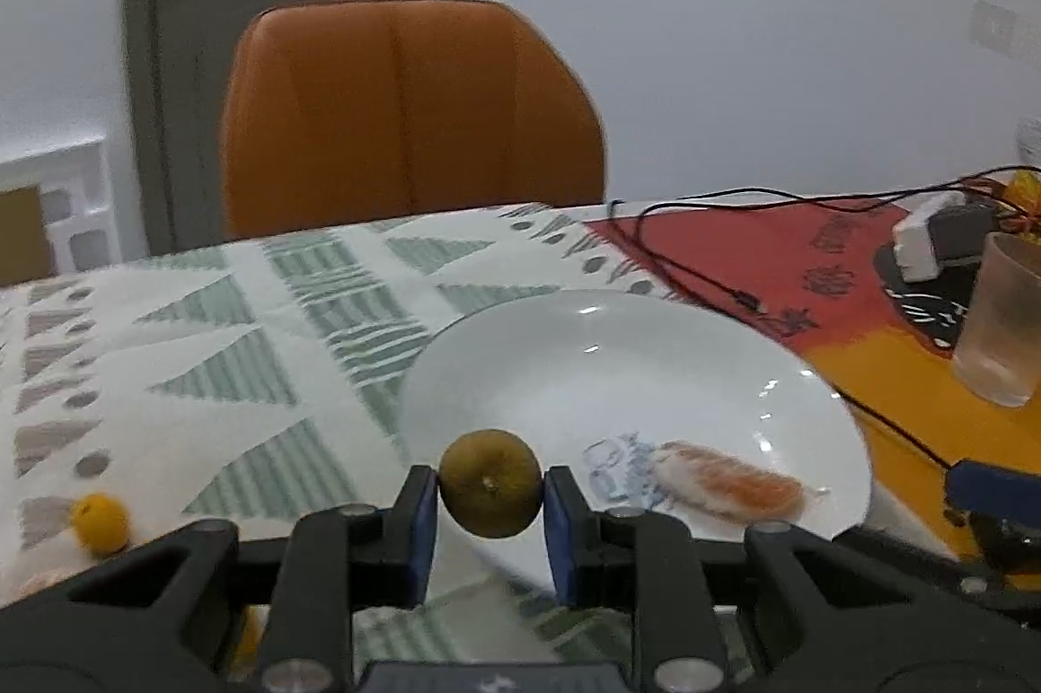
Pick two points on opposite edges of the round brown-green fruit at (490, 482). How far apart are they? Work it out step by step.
Real size ≈ 2.4 cm
Edge pixels: (490, 429), (490, 538)
Size in the image = 538 - 429 = 109 px
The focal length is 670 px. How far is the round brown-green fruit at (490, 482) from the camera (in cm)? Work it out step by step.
Distance = focal length × real size / size in the image = 670 × 2.4 / 109 = 14.8 cm
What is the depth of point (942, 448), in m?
0.328
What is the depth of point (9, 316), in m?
0.366
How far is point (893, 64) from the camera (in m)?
0.702
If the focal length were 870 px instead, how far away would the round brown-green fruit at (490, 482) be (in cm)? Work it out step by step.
Distance = focal length × real size / size in the image = 870 × 2.4 / 109 = 19.2 cm
